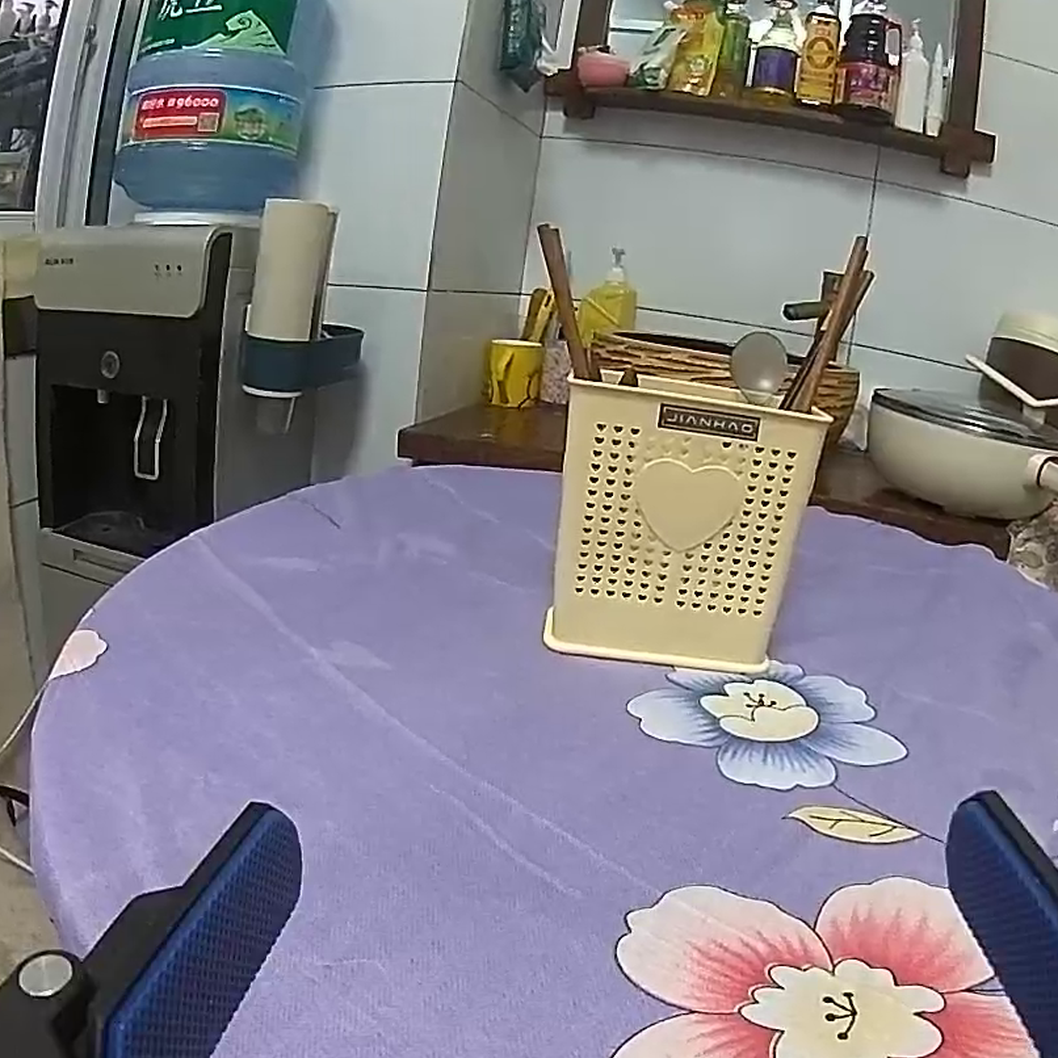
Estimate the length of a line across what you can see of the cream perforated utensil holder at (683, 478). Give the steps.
Physical span ~ 12.9 cm
Edge pixels: (561, 507), (794, 539)
Apparent span = sqrt((794 - 561)**2 + (539 - 507)**2) = 235 px
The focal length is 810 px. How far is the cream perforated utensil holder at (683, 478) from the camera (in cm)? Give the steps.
Depth = focal length * physical span / apparent span = 810 * 12.9 / 235 = 44.5 cm
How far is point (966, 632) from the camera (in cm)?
54.3
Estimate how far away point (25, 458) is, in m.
0.87
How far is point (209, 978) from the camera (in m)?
0.08
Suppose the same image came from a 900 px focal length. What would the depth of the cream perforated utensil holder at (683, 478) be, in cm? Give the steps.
Depth = focal length * physical span / apparent span = 900 * 12.9 / 235 = 49.4 cm
